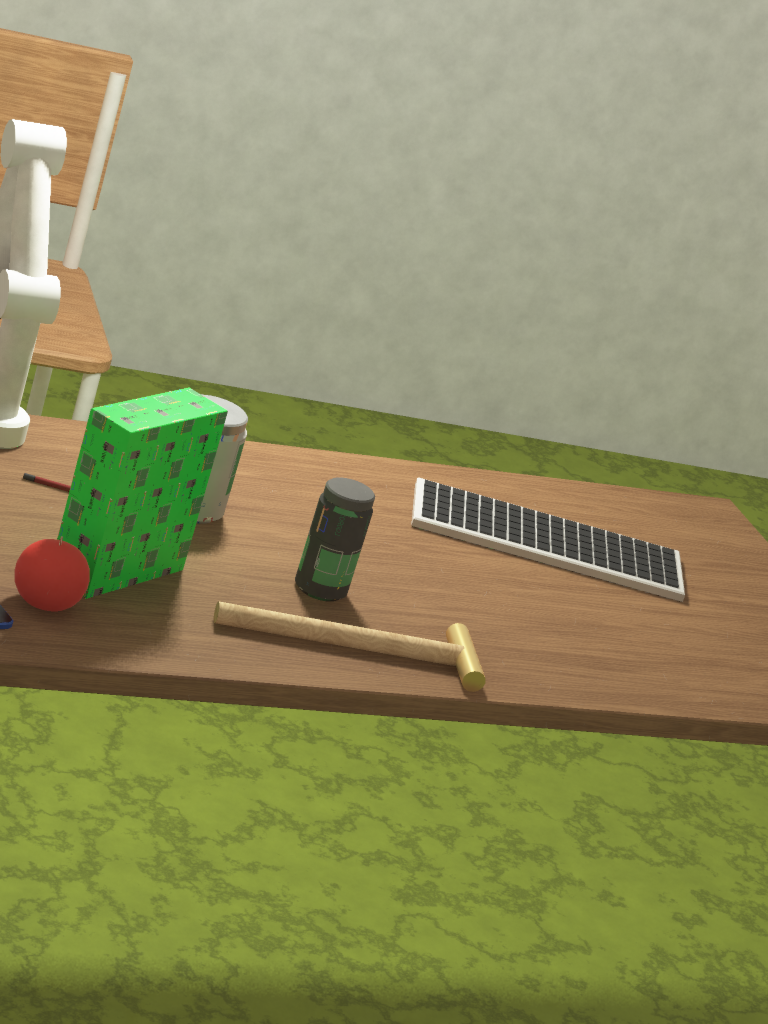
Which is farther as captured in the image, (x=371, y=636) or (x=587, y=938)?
(x=587, y=938)

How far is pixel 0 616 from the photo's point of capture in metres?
2.806

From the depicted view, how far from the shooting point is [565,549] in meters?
3.365

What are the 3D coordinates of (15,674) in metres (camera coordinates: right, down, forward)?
(-0.383, 0.169, 2.750)

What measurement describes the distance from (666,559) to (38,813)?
3.534 ft

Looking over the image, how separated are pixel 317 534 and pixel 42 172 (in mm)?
554

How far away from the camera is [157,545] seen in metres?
2.974

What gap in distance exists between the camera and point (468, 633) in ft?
9.998

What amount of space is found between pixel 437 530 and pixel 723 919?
1170mm

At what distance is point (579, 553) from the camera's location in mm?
3366

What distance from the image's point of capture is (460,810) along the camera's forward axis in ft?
14.013

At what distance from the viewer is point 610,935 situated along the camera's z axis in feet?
13.320

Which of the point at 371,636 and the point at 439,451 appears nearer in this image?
the point at 371,636

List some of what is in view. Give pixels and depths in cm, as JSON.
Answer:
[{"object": "hammer", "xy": [363, 638], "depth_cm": 297.3}, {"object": "jar", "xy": [335, 539], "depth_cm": 303.3}]

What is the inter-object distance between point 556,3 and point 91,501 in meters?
2.748

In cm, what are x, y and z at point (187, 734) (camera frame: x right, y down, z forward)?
(-31.5, 35.7, 424.3)

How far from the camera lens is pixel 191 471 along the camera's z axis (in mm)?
2957

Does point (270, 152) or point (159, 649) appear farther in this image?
point (270, 152)
